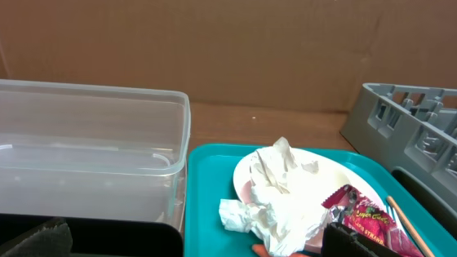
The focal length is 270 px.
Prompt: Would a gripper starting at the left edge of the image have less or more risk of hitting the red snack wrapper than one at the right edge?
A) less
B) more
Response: A)

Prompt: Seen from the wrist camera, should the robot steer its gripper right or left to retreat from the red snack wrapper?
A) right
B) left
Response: B)

